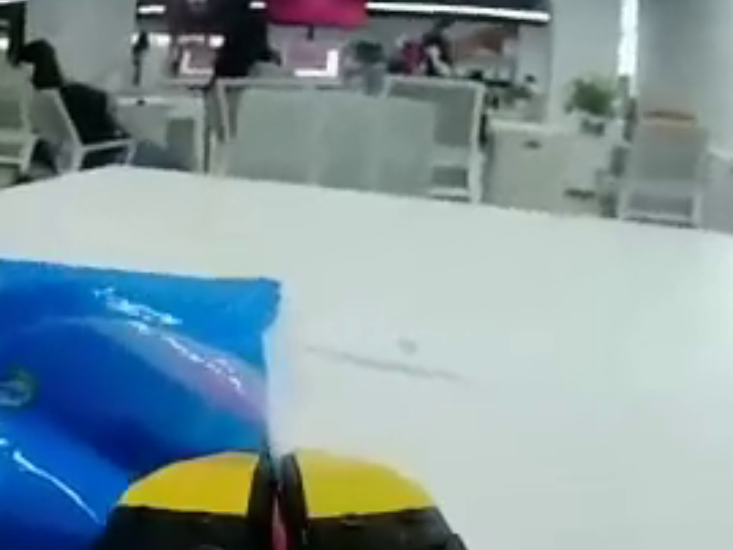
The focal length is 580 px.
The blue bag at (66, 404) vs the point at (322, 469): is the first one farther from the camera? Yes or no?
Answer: yes
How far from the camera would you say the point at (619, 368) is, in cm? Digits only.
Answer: 42.5
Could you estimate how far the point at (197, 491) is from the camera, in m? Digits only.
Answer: 0.092
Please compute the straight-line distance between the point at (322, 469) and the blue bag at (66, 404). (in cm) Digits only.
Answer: 6.7
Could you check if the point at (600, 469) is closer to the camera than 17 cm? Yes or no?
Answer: no
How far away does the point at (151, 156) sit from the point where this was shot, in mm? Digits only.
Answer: 3143
